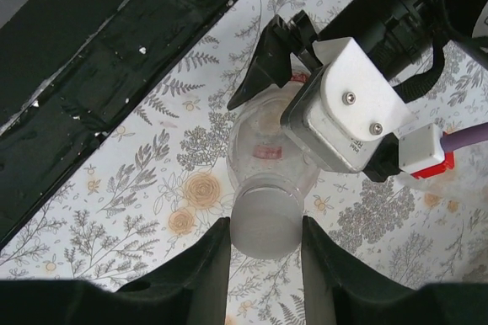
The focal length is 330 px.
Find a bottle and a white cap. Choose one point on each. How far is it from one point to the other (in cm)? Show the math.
Bottle: at (272, 174), depth: about 14.9 cm
White cap: at (266, 214), depth: about 13.5 cm
Offset across the image: about 1.7 cm
Depth offset = 14.9 - 13.5 = 1.4 cm
Total distance = sqrt(offset across the image^2 + depth offset^2) = sqrt(1.7^2 + 1.4^2) = 2.2 cm
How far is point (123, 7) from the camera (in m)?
0.316
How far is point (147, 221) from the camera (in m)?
0.357
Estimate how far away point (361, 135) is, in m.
0.148
